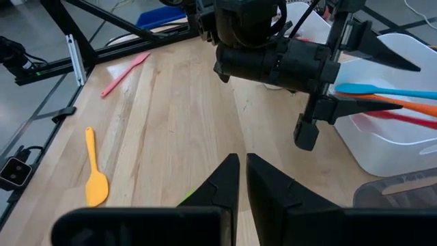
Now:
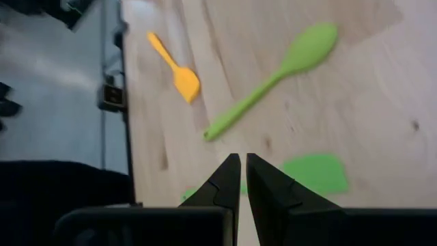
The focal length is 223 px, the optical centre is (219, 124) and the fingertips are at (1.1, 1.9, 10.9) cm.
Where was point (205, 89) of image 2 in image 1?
[110, 202]
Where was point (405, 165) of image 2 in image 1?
out of view
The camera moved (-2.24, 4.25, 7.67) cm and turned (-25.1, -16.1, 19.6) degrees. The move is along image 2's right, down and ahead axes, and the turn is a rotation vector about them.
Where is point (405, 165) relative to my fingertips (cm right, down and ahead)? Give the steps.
In image 1: out of view, so can't triangulate
Depth ~ 17.5 cm
Right of the camera ~ 14.9 cm
Down from the camera ~ 3.3 cm
From the fingertips = (right, down, depth) - fingertips = (14.9, 3.3, 17.5) - (1.1, 1.9, 10.9) = (13.8, 1.4, 6.6) cm
Would the fingertips close on that exact spot? no
